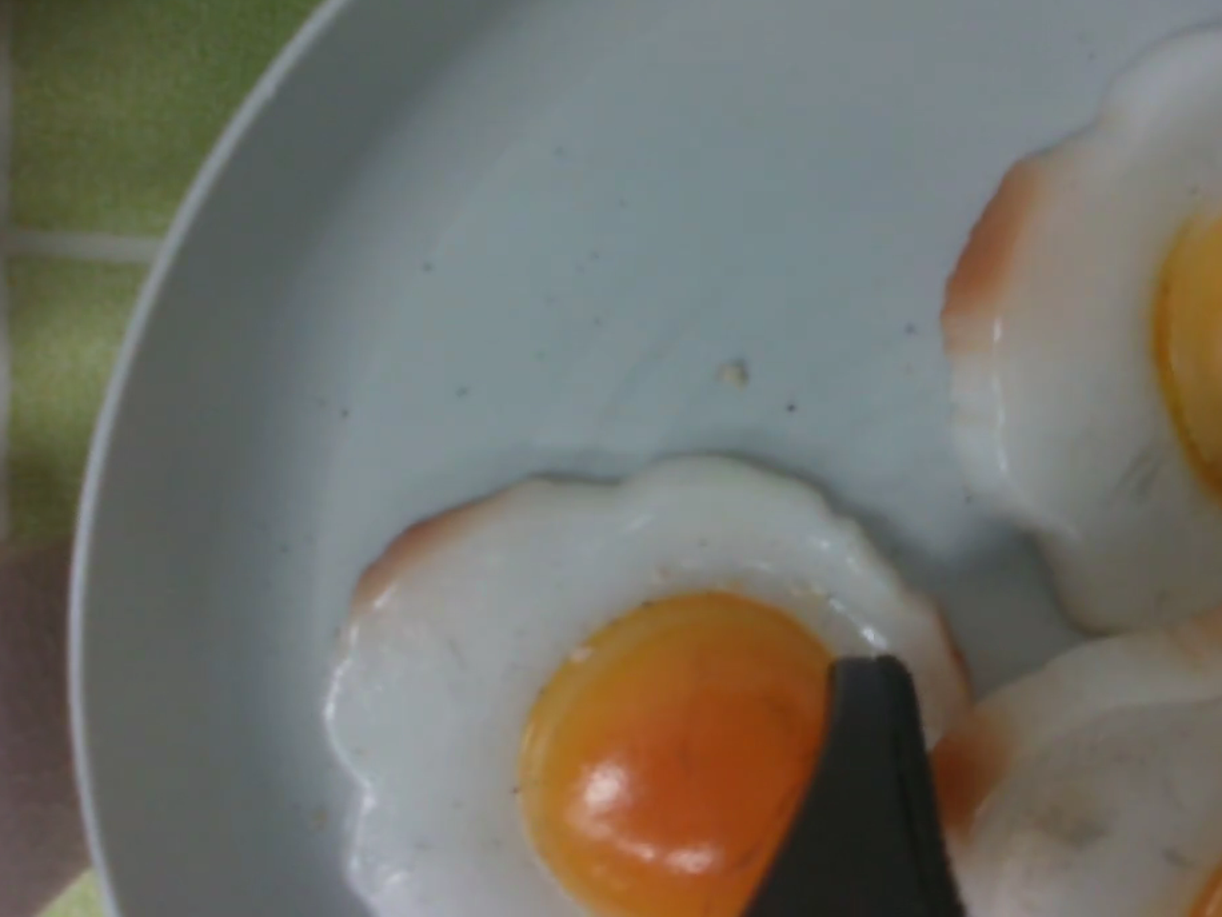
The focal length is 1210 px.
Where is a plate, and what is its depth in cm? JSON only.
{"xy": [592, 178], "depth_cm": 12.3}
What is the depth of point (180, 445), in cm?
11.6
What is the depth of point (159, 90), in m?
0.125
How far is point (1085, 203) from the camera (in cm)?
12.5
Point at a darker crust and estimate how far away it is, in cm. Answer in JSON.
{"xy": [983, 260], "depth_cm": 12.6}
